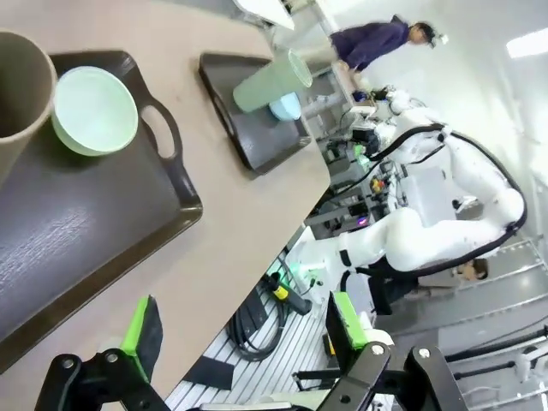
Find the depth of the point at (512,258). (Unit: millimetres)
Roughly 3356 mm
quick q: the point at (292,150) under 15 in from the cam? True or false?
False
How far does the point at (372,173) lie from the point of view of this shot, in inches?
Roughly 91.3 in
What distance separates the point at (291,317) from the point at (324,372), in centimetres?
Roughly 24.5 cm
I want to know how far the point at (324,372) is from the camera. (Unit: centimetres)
Roughly 64.2 cm
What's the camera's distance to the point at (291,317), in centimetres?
Roughly 87.2 cm
